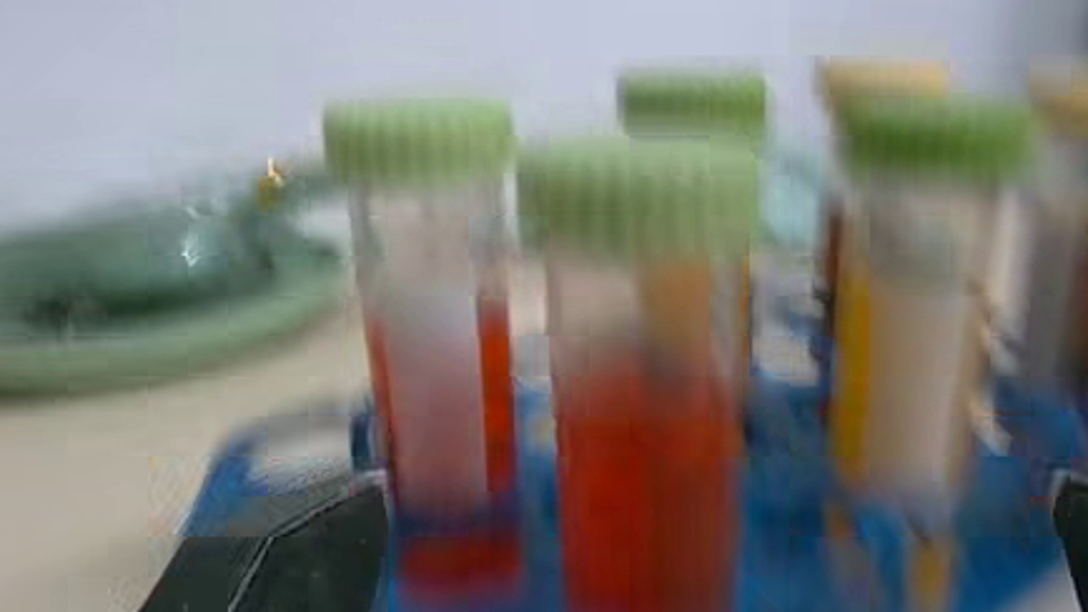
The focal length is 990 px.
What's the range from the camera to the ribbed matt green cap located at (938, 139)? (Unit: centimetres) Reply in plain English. Relative to the camera, the ribbed matt green cap located at (938, 139) sits at a depth of 17.8 centimetres.
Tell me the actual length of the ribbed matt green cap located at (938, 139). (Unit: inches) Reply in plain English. The estimated length of the ribbed matt green cap located at (938, 139) is 1.4 inches.
